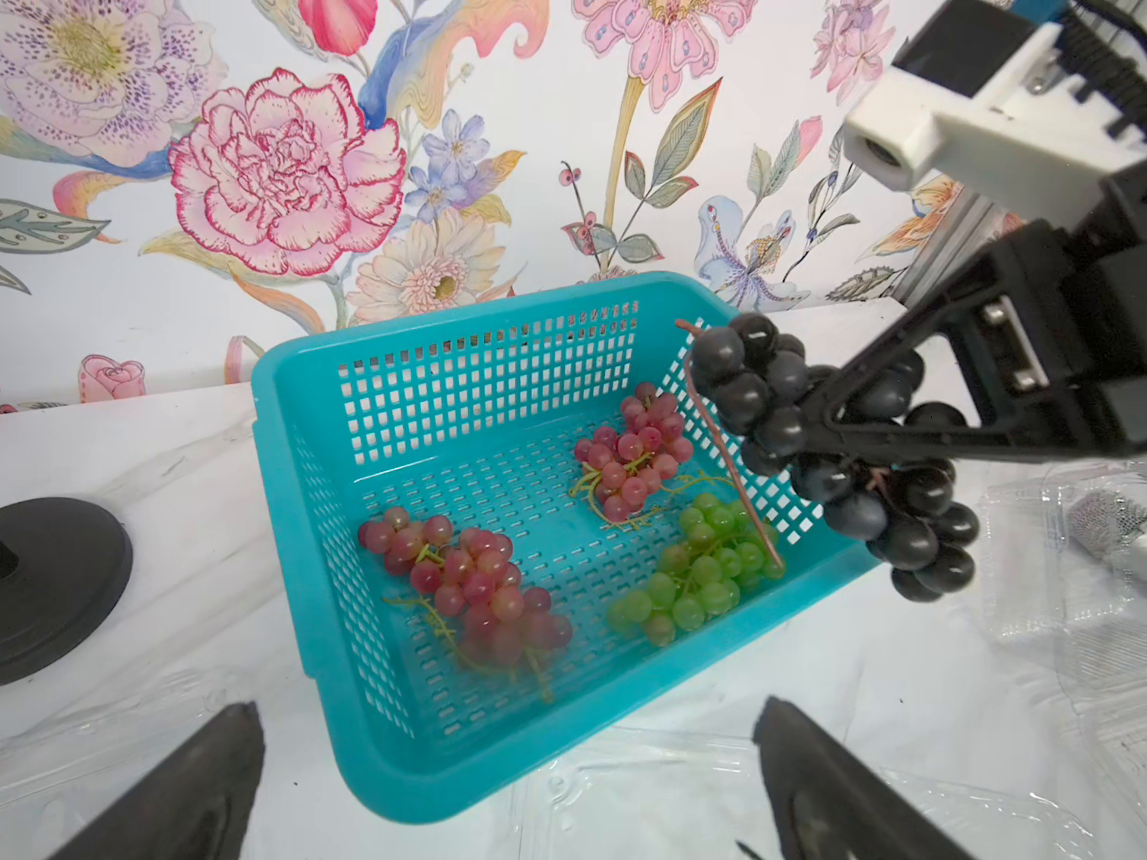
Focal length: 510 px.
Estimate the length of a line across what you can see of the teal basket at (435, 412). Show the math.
Physical size ≈ 24.8 cm
Edge pixels: (411, 317), (632, 710)
Size in pixels = √((632 - 411)² + (710 - 317)²) = 451 px
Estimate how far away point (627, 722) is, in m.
0.29
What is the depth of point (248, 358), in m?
0.44
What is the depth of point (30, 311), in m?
0.36
